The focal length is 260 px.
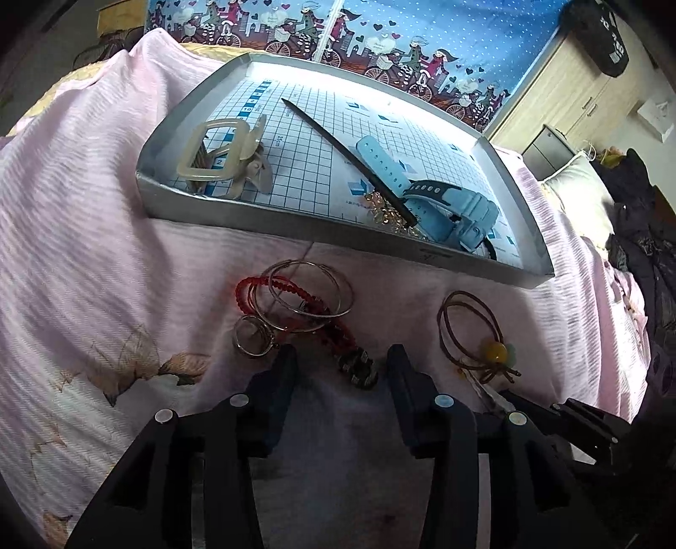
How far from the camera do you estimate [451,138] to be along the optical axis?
30.4cm

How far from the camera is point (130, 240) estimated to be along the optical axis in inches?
3.80

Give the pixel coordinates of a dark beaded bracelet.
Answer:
(357,372)

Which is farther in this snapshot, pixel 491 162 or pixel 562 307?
pixel 491 162

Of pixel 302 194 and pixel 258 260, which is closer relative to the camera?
pixel 258 260

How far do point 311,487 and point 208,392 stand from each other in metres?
0.059

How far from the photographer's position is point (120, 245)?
0.306ft

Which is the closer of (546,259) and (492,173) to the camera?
(546,259)

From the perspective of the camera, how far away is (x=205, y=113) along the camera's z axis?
0.545ft

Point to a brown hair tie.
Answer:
(469,327)

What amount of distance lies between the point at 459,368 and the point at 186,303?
0.157 m

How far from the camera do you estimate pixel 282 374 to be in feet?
0.301

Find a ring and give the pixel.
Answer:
[252, 340]

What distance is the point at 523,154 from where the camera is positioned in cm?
93.5

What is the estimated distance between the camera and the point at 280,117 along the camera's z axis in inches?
7.65

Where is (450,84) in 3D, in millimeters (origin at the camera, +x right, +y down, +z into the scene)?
(413, -747, 687)

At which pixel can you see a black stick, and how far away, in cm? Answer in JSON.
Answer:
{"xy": [344, 151], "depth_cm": 17.8}

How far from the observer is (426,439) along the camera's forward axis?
0.064 meters

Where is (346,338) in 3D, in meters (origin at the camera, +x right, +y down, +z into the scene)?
(0.003, 0.025, 0.120)

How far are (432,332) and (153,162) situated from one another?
0.197m

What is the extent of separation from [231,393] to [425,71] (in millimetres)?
1040

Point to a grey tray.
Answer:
(338, 211)

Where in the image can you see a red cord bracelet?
[254, 285]
